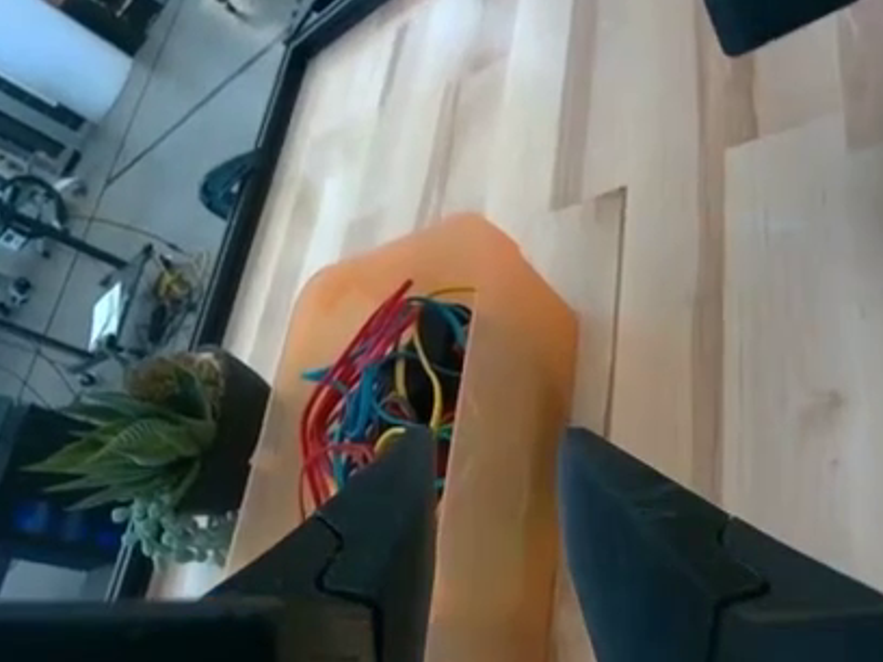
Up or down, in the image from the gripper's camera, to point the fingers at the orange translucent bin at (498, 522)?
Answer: Down.
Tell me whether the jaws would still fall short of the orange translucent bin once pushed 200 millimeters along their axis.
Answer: No.
